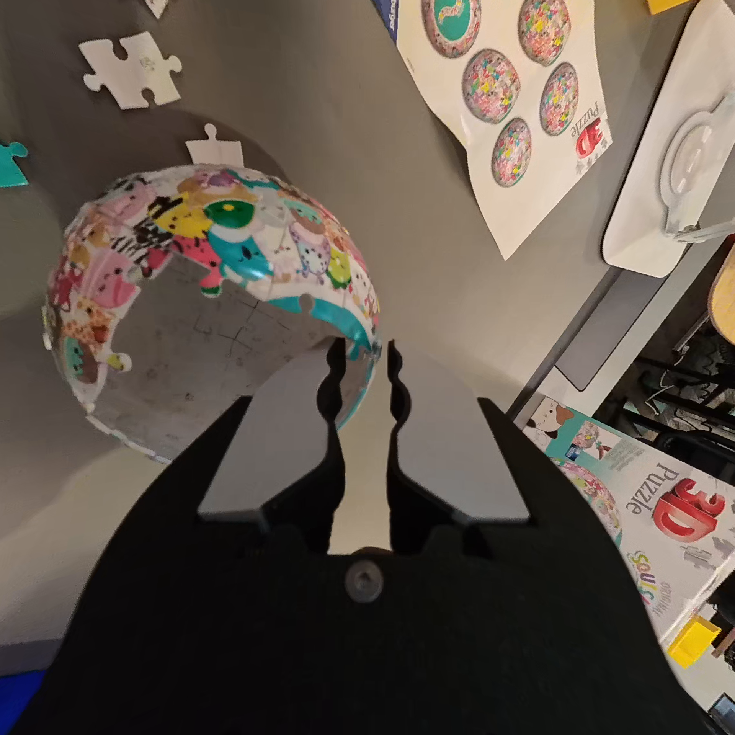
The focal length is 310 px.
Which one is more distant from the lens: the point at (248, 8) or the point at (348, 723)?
point at (248, 8)
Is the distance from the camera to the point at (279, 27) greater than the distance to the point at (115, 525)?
no
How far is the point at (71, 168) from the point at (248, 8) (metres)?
0.121
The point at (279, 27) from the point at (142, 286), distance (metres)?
0.180
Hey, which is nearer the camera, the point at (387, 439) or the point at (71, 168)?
point at (71, 168)
